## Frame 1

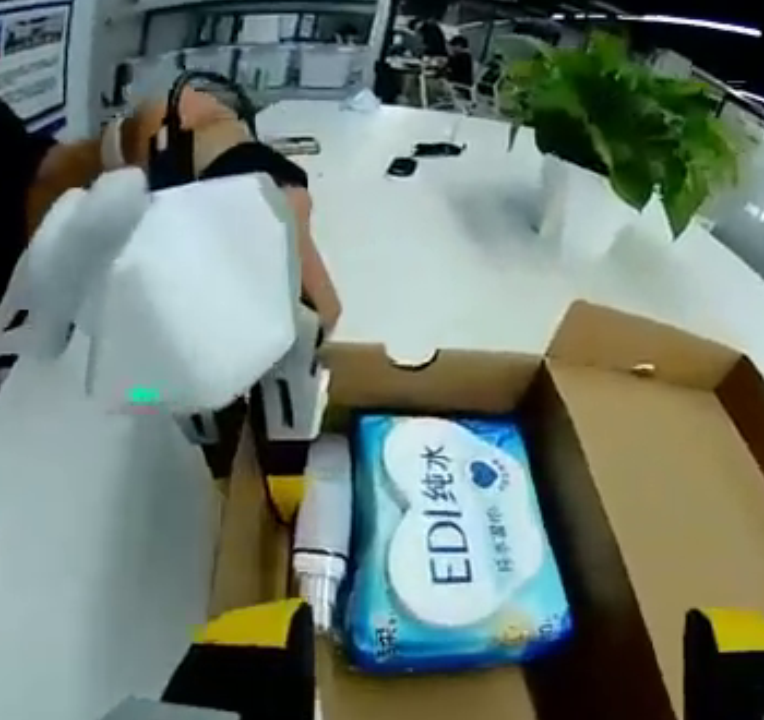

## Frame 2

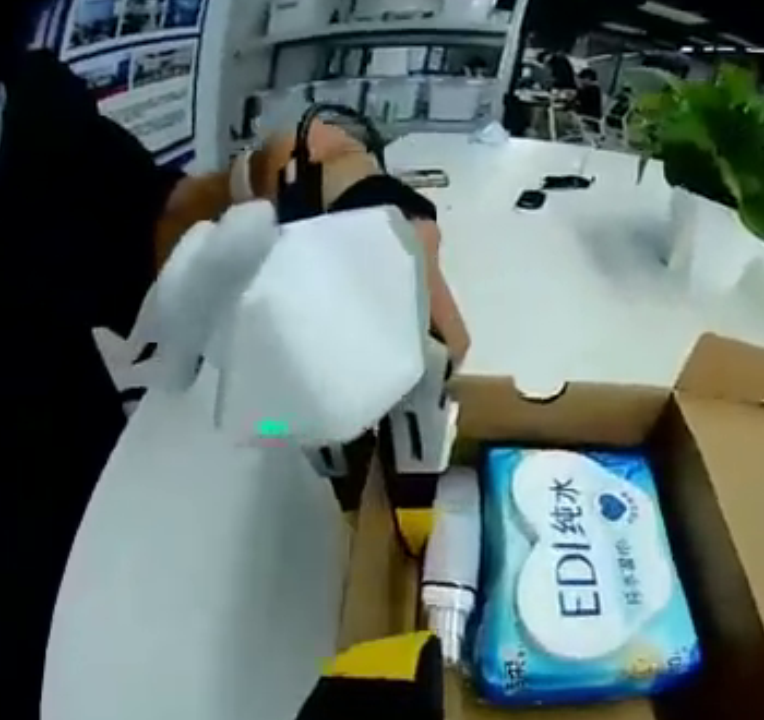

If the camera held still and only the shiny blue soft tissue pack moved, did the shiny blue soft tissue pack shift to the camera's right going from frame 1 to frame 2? yes
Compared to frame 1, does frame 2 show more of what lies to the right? no
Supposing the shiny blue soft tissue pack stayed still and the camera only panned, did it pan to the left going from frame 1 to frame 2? yes
